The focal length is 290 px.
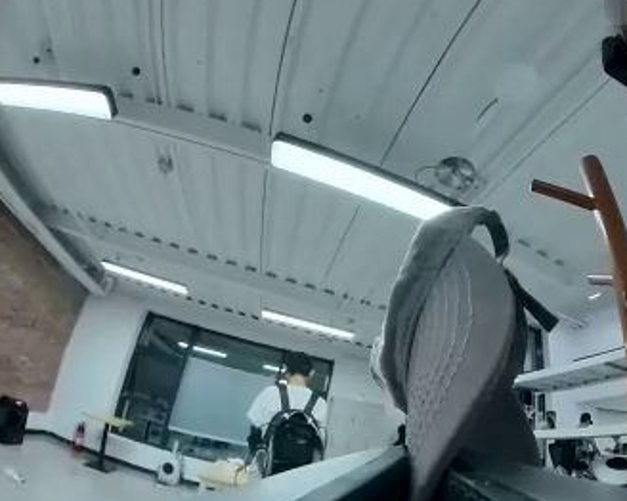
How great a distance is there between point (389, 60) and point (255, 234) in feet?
6.368

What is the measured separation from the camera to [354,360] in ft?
16.773

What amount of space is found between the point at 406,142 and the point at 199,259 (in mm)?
2733

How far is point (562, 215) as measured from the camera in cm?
154.9

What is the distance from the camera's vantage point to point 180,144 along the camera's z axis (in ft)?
7.035

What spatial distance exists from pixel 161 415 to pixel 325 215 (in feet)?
14.161

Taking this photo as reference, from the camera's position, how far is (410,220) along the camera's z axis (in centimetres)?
214.1

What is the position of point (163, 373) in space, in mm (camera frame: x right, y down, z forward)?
(-2599, 1904, 4584)

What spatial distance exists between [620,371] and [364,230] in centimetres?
226.8

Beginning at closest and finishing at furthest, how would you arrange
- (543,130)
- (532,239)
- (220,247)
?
1. (543,130)
2. (532,239)
3. (220,247)

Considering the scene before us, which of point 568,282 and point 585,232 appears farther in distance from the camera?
point 568,282

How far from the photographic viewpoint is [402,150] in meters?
1.688

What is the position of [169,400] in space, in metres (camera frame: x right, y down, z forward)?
(-2.494, 2.291, 4.385)

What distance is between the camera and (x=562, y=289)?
1934mm

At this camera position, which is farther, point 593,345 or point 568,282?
point 593,345

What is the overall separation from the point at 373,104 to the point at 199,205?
1.802m

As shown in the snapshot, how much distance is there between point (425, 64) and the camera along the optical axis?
125.7cm

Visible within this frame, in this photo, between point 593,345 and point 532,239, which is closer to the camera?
point 532,239

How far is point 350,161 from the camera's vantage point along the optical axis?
57.23 inches

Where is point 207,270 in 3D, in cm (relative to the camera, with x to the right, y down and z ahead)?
(-124.0, 20.8, 349.2)

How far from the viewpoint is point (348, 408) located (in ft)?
13.823

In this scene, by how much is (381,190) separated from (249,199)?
1302 millimetres

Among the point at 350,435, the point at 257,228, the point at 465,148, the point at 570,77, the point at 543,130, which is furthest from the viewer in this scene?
the point at 350,435
